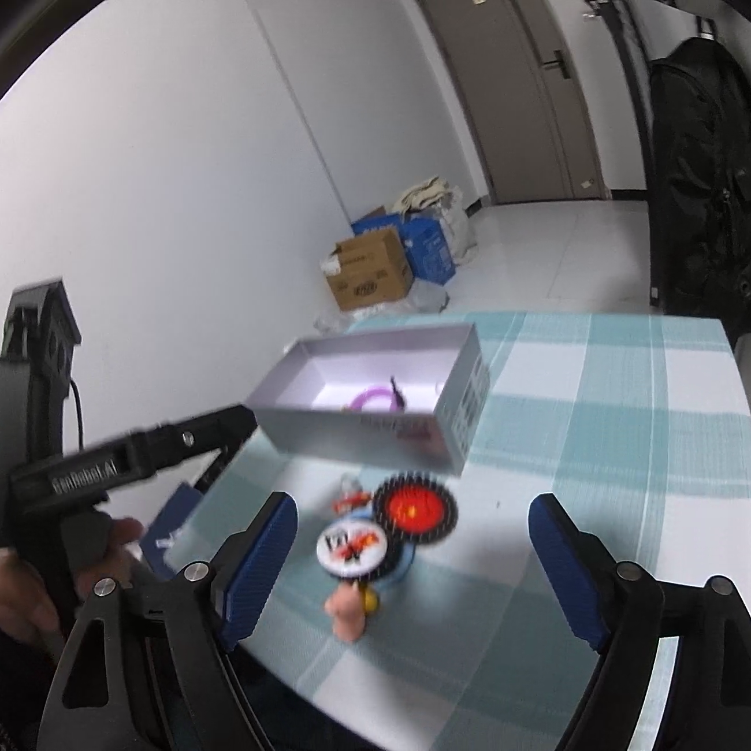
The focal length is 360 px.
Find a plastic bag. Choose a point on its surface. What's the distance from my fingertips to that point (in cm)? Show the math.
Where the fingertips would meet: at (417, 499), depth ≈ 12.9 cm
Plastic bag: at (426, 298), depth ≈ 121.6 cm
Forward = object depth - fingertip depth = 121.6 - 12.9 = 108.7 cm
Right of the fingertips ≈ 4.1 cm
Down from the fingertips ≈ -39.8 cm
Distance = √(forward² + right² + down²) = √(108.7² + 4.1² + (-39.8)²) = 115.8 cm
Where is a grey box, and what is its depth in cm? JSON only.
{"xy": [310, 413], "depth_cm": 24.3}
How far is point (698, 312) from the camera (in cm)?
36.4
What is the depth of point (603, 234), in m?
1.416
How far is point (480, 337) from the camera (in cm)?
35.3
